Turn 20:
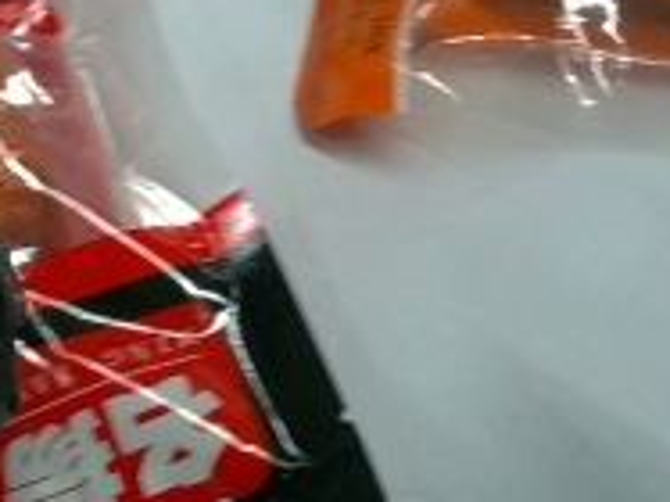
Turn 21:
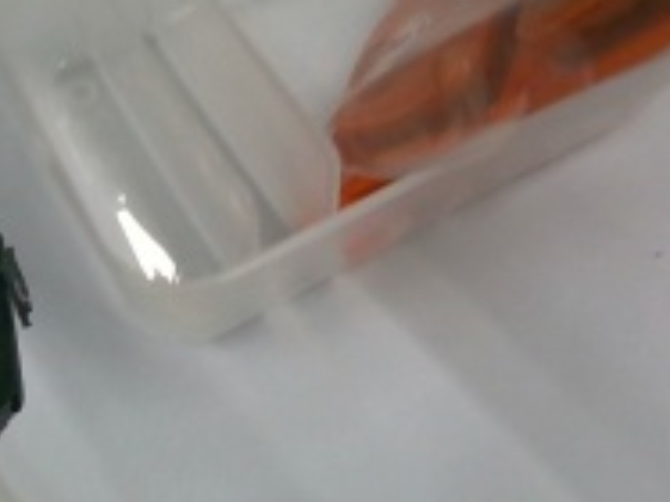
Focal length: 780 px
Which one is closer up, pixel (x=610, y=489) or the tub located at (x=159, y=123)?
pixel (x=610, y=489)

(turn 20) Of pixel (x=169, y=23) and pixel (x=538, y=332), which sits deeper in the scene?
pixel (x=169, y=23)

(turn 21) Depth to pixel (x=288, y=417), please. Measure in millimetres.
228

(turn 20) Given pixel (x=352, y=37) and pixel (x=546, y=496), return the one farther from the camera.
pixel (x=352, y=37)

